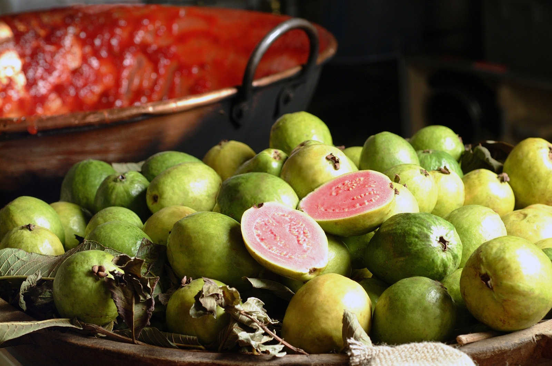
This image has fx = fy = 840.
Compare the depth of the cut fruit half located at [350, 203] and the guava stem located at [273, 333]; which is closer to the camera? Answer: guava stem
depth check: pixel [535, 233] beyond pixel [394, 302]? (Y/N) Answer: Y.
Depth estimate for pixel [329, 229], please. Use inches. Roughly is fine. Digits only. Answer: 25
